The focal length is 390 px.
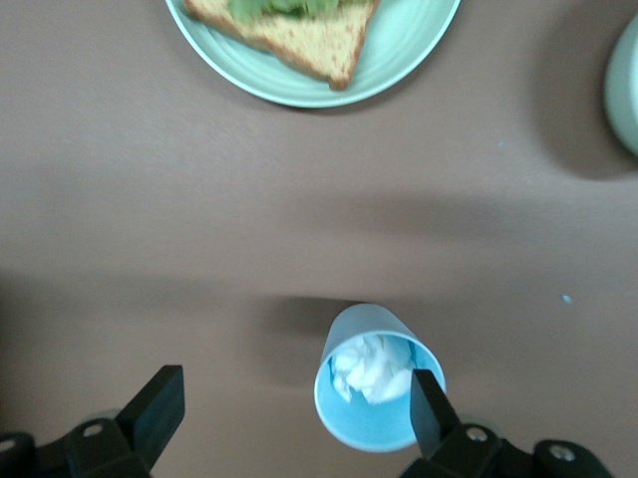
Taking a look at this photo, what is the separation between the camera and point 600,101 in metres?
0.28

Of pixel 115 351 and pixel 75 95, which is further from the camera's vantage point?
pixel 115 351

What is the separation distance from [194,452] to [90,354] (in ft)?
0.39

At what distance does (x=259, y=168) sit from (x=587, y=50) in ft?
0.81

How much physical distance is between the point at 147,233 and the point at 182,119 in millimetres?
90

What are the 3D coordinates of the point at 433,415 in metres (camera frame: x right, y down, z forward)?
(0.034, 0.053, 0.118)

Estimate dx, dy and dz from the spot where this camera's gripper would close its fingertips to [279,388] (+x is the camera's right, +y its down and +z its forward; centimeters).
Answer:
(-2.5, 5.7, 15.2)

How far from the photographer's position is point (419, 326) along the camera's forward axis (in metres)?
0.31

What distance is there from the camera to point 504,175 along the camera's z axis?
0.940 ft

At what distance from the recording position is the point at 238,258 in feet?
0.98

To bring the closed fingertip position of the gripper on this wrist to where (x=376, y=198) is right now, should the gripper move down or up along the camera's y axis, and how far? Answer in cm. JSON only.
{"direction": "up", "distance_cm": 9.6}

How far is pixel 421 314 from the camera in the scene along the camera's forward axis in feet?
1.00

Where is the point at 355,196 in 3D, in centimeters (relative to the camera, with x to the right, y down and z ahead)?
(2.5, -3.5, 28.9)

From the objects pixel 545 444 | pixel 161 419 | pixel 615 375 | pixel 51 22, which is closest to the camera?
pixel 545 444

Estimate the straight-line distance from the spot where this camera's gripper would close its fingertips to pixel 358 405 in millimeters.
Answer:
117

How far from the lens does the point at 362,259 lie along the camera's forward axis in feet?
0.98

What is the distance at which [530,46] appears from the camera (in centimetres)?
27.0

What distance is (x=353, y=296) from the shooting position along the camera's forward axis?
0.993 ft

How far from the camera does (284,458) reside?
32.7cm

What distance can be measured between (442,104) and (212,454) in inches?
13.26

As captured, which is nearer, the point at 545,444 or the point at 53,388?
the point at 545,444

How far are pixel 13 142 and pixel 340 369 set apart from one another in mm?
291

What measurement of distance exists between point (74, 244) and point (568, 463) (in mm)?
328

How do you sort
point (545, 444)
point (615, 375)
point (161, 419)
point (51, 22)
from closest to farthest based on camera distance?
point (545, 444) → point (161, 419) → point (51, 22) → point (615, 375)

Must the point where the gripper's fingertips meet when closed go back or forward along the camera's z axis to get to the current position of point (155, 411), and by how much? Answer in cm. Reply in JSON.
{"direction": "back", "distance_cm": 3.8}

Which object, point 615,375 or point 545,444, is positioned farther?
point 615,375

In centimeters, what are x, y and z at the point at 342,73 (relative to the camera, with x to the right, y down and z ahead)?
(1.3, -11.2, 25.4)
